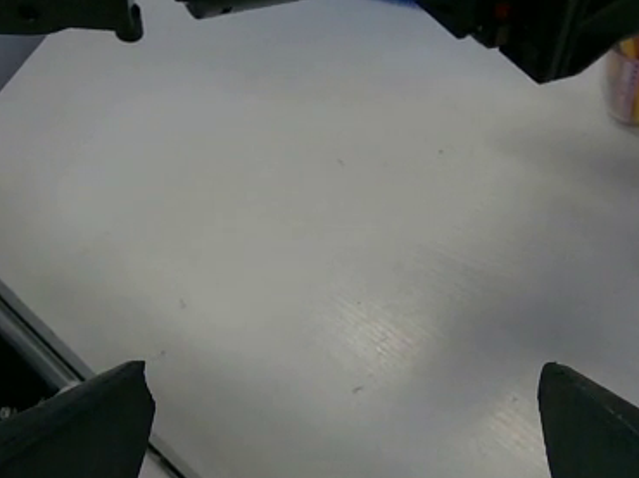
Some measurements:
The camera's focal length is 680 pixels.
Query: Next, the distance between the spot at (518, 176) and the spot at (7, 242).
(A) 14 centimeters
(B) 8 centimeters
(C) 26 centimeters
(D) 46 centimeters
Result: D
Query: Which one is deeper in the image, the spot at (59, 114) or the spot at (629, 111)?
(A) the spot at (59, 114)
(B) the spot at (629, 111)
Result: A
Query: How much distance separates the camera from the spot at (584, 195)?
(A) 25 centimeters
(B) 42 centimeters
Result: B
